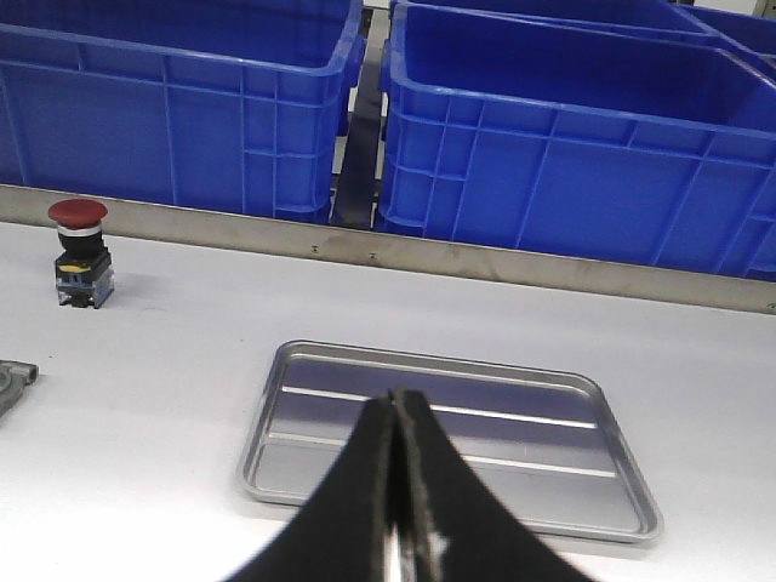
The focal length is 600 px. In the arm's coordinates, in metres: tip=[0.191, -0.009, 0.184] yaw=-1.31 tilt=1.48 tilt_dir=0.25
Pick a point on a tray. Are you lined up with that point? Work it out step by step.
Tray: at (537, 433)
Going straight down, the gripper lands: below the image
Offset right in the image ≈ 0.113 m
Offset up in the image ≈ 0.221 m
Image right, in the arm's axes = (cos(yaw), sin(yaw)) = (cos(-1.31), sin(-1.31)) = (0.258, -0.966)
Image up, in the arm's axes = (-sin(yaw), cos(yaw)) = (0.966, 0.258)
Move = offset right × image right + offset up × image up = 0.113 × (0.258, -0.966) + 0.221 × (0.966, 0.258) = (0.243, -0.052) m
Goal = tip + move = (0.191, -0.009) + (0.243, -0.052) = (0.434, -0.061) m
Length of the move = √(0.243² + (-0.052)²) = 0.249 m
Lined up (within 0.02 m)? 0.249 ≥ 0.02, so no
